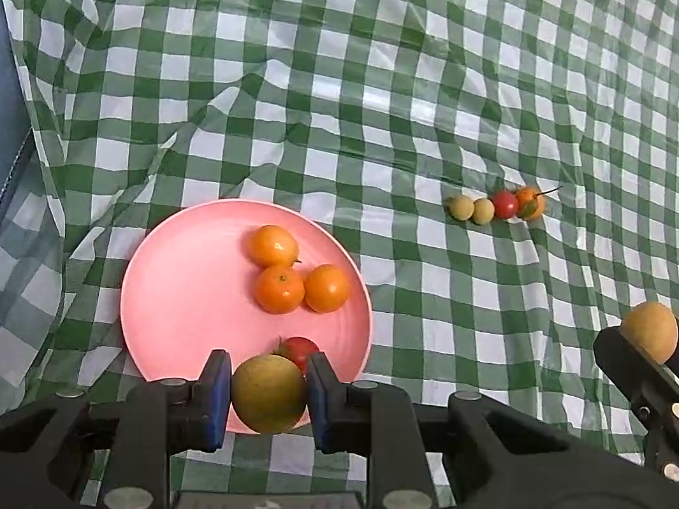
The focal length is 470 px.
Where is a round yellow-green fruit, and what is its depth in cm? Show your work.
Position in the image: (269, 399)
Endpoints: (269, 353), (269, 434)
Span in the image = 434 - 353 = 81 px
True span ≈ 2.3 cm
Distance from the camera = focal length × true span / span in the image = 470 × 2.3 / 81 = 13.3 cm
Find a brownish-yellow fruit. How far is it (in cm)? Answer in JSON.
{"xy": [650, 330], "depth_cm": 13.3}
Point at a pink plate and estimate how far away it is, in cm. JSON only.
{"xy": [175, 306], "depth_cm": 36.5}
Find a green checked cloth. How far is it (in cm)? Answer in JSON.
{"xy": [347, 45], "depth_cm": 52.6}
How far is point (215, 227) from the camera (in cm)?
40.2
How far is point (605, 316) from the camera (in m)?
0.450
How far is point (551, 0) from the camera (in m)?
0.510
